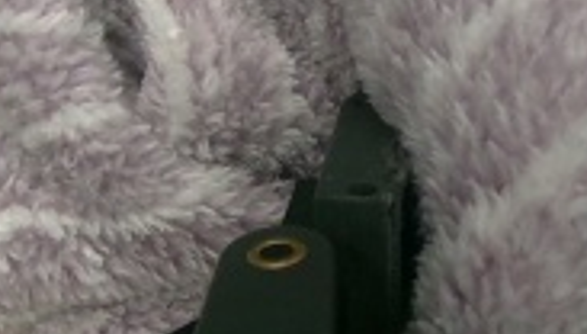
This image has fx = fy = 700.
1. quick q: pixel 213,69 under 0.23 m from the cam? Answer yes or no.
yes
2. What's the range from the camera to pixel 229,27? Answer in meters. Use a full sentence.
Along the camera's viewing axis, pixel 229,27 is 0.094 m out.
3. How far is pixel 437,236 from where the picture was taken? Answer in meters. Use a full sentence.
Looking through the camera, pixel 437,236 is about 0.075 m away.
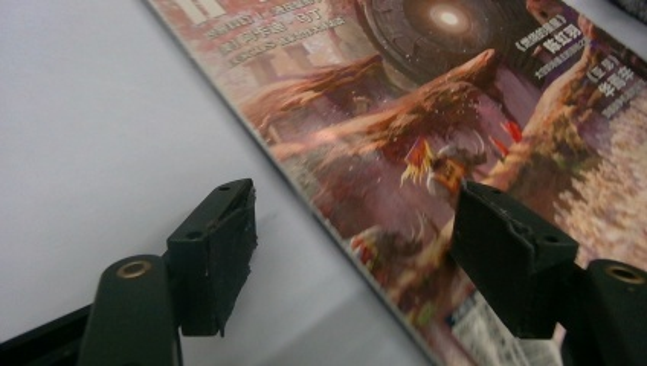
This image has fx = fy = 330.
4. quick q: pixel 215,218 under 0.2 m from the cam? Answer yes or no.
yes
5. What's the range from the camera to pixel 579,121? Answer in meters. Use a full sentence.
Along the camera's viewing axis, pixel 579,121 is 0.147 m out.
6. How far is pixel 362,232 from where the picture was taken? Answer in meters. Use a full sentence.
Looking through the camera, pixel 362,232 is about 0.107 m away.
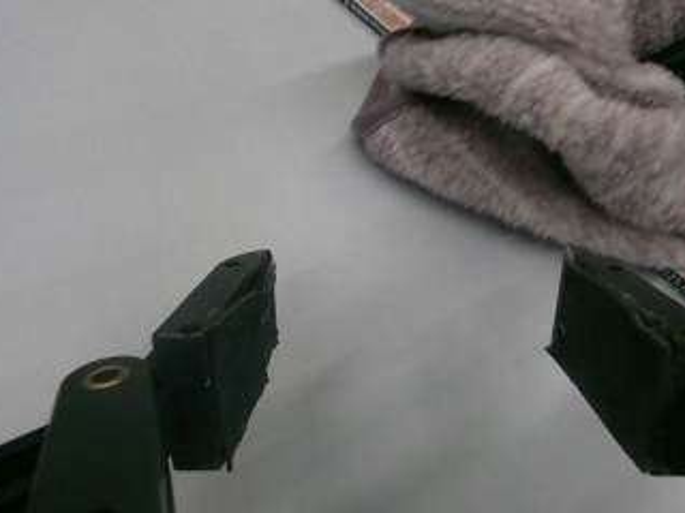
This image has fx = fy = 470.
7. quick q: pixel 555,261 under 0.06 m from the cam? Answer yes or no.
no
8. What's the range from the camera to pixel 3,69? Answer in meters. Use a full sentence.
Along the camera's viewing axis, pixel 3,69 is 0.193 m out.
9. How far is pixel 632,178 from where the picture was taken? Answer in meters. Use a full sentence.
Looking through the camera, pixel 632,178 is about 0.114 m away.
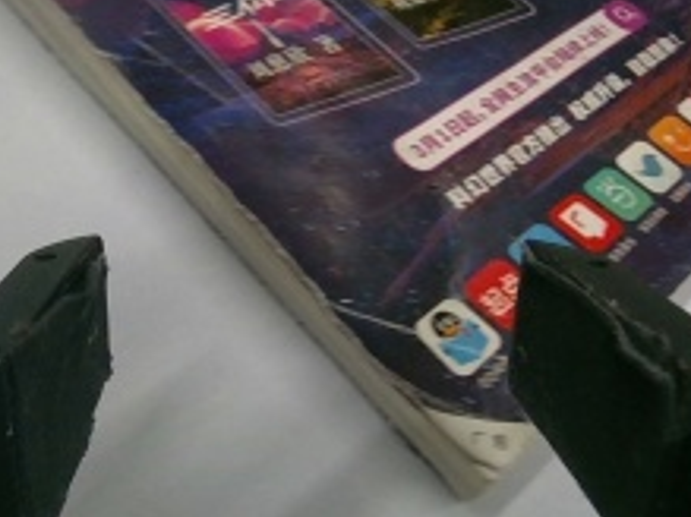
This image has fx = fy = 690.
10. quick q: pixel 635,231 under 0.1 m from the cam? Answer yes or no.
no
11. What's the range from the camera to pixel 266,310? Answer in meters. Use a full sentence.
Along the camera's viewing axis, pixel 266,310 is 0.131 m out.
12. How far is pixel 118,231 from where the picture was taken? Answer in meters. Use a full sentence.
Looking through the camera, pixel 118,231 is about 0.132 m away.
